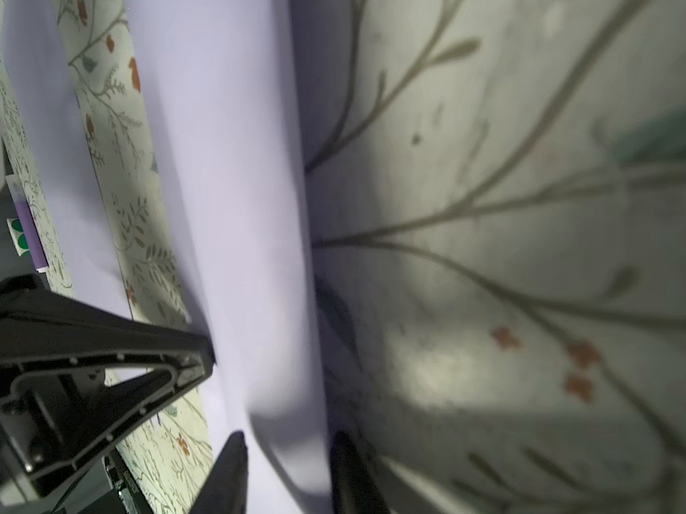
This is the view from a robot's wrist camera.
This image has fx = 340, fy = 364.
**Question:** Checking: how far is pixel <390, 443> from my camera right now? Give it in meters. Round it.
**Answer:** 0.09

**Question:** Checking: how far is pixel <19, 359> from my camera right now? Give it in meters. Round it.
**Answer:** 0.08

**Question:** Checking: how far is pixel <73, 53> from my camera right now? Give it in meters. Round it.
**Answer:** 0.16

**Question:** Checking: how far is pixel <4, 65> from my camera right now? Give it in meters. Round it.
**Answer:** 0.29

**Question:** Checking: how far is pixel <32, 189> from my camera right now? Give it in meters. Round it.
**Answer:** 0.36

